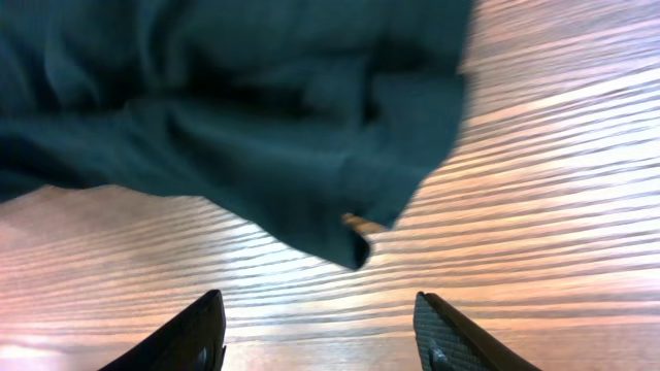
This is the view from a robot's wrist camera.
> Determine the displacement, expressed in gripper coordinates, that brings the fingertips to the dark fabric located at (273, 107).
left by 2.7 centimetres / up by 3.6 centimetres / forward by 9.8 centimetres
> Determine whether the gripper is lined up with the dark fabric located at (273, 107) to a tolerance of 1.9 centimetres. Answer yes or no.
no
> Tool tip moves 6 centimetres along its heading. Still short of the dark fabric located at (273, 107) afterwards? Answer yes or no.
yes
